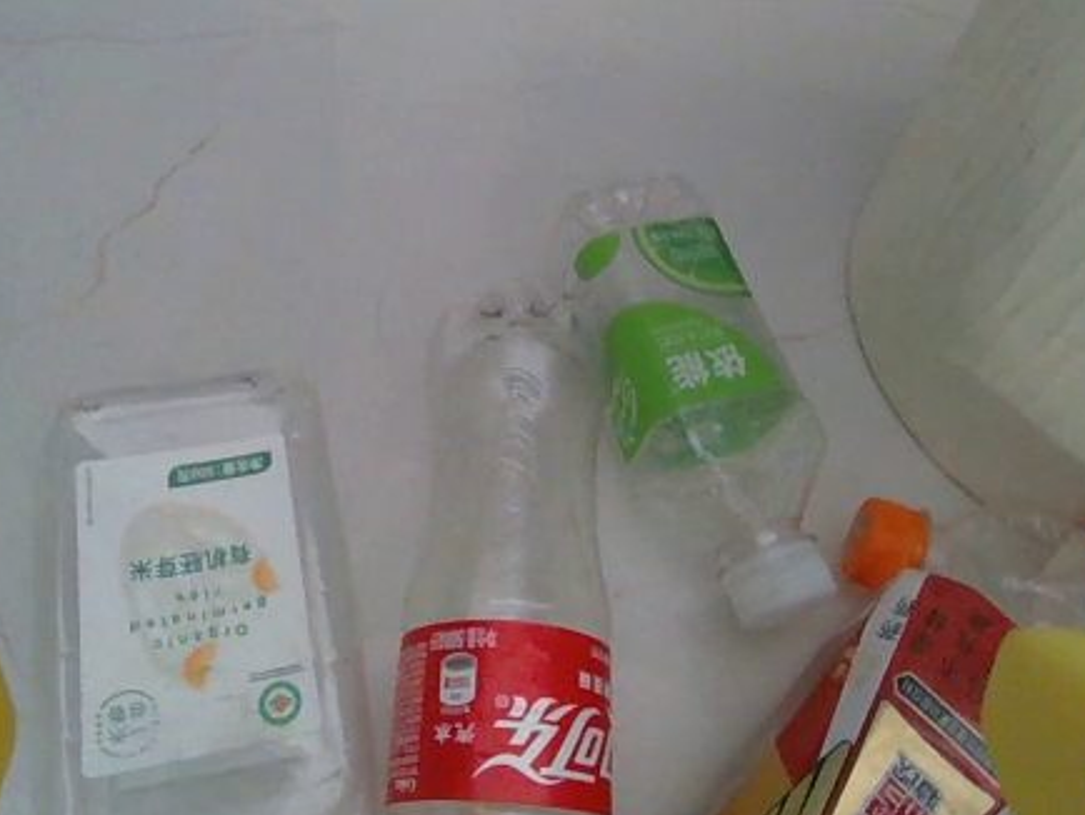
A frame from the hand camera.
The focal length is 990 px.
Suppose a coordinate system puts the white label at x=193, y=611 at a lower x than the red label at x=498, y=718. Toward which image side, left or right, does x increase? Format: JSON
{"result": "right"}

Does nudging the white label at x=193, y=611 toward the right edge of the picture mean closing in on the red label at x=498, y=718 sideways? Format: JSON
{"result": "yes"}

